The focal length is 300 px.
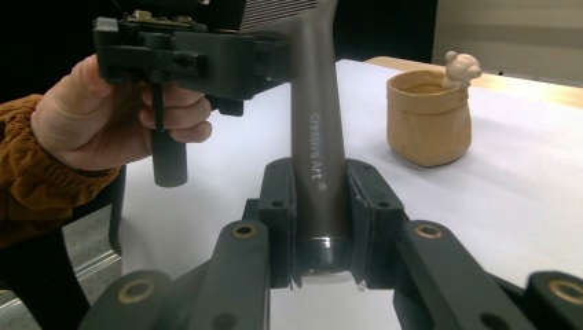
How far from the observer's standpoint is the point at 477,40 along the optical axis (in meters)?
1.412

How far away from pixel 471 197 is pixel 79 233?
1.623 m

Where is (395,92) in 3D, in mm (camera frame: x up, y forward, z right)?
(71, 294, 102)

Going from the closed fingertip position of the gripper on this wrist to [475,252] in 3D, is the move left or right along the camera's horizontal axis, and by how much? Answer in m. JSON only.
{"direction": "right", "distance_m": 0.126}

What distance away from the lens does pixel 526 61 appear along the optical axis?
4.207 feet

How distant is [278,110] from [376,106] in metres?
0.165

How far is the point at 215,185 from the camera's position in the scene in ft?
1.208

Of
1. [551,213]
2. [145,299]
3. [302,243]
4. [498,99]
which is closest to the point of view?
[145,299]

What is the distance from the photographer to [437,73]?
0.315 meters

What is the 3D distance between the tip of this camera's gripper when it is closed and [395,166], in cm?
23.2

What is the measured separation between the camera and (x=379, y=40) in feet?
3.929

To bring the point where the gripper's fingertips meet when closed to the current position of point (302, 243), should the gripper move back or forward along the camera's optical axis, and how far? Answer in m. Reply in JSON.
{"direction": "back", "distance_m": 0.035}

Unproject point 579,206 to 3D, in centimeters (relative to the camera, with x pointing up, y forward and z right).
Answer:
(-3.3, 23.0, 22.3)

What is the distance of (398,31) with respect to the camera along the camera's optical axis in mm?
1223

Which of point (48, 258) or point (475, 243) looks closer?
point (475, 243)

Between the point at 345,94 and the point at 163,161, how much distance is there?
373 millimetres

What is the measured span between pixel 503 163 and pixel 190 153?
1.309 feet

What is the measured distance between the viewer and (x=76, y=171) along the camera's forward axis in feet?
0.761

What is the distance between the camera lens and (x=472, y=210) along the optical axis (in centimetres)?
25.0

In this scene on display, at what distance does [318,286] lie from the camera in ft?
0.736

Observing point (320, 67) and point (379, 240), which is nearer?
point (379, 240)

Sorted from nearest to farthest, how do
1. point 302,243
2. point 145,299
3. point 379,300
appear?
point 145,299
point 302,243
point 379,300

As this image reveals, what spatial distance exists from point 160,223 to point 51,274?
236 millimetres

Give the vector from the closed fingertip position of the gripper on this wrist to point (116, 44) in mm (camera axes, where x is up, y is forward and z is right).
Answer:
(67, 37, -97)

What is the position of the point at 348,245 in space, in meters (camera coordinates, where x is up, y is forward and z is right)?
(-0.021, 0.078, 0.015)

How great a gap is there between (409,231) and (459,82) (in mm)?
254

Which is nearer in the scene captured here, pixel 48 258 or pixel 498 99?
pixel 498 99
